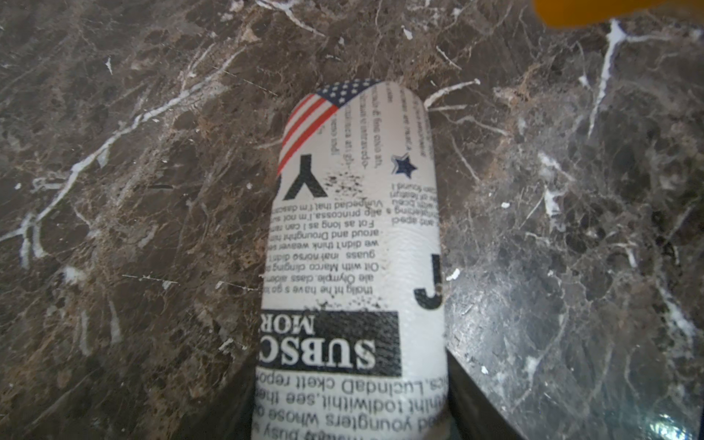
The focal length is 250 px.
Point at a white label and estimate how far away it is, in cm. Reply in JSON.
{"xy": [353, 367], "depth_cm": 6.7}
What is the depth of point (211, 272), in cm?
15.0
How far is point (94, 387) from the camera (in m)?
0.133
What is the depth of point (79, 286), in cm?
14.8
